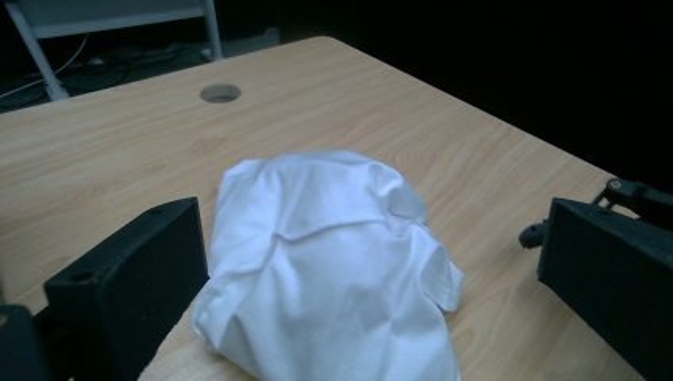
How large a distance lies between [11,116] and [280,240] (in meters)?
0.36

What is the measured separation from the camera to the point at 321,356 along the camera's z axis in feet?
0.55

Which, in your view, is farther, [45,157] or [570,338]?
[45,157]

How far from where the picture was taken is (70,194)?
288 mm

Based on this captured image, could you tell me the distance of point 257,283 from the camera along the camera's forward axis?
7.27 inches

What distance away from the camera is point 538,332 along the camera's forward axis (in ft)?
0.77

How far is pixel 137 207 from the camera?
284 millimetres

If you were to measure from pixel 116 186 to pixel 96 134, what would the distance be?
0.300ft

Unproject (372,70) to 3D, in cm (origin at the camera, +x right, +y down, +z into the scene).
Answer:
(5.3, -18.1, 51.7)

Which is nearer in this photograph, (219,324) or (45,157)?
(219,324)

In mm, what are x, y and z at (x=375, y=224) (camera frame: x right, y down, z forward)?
(21, 18, 184)

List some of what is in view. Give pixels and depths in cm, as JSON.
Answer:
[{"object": "white garment", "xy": [334, 262], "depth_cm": 17.7}]

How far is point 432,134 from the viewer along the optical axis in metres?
0.40

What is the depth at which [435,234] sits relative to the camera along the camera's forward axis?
0.29 meters

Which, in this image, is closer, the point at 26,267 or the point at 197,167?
the point at 26,267

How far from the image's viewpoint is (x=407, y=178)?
1.120 feet

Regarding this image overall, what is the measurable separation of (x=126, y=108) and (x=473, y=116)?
0.42m

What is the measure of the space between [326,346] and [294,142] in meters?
0.24
